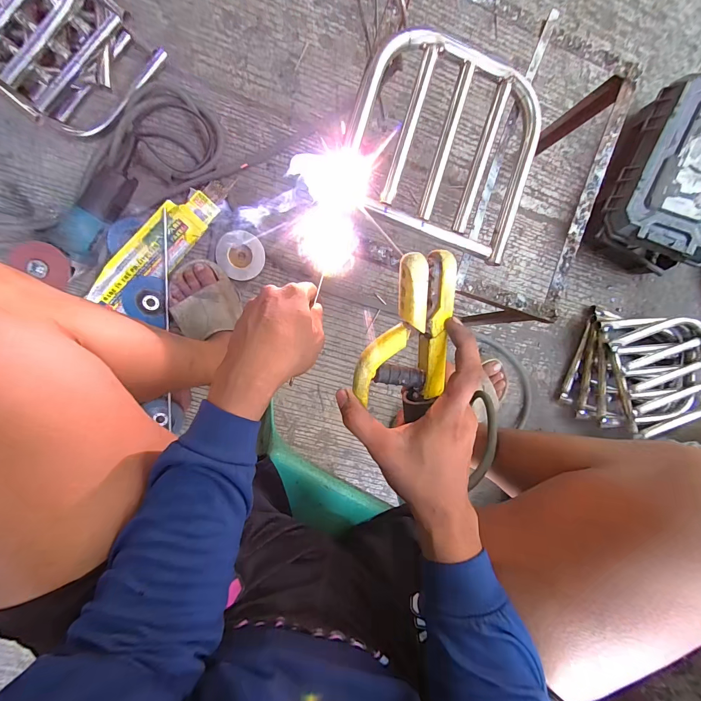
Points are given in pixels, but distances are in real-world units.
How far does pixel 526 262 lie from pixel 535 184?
0.179 m

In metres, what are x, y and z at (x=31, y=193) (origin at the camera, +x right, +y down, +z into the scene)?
(-0.615, -0.303, 0.645)

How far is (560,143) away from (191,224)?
32.93 inches

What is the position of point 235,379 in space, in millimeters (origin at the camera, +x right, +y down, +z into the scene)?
(-89, 22, 259)

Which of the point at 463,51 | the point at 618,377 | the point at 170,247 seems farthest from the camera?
the point at 618,377

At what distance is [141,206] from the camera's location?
2.164 feet

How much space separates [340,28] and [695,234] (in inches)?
32.38

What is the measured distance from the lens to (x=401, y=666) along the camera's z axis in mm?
314

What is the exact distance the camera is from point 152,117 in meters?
0.636

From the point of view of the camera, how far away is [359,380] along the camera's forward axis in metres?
0.288

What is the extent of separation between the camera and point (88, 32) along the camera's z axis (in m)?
0.566

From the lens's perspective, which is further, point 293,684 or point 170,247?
point 170,247

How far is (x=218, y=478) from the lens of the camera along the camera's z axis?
0.251 metres

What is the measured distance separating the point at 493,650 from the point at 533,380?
2.199 ft

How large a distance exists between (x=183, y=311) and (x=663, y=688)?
1158 millimetres

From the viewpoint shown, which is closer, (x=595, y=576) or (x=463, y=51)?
(x=595, y=576)

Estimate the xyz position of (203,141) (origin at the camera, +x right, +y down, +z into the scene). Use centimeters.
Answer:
(-28.9, -41.1, 65.9)

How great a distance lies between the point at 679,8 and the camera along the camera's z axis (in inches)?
31.03

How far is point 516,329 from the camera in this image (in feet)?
2.623

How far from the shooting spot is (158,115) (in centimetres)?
64.1

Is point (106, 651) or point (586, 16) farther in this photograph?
point (586, 16)

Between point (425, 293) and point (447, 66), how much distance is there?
373 millimetres

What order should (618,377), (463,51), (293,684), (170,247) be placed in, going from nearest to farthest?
(293,684)
(463,51)
(170,247)
(618,377)
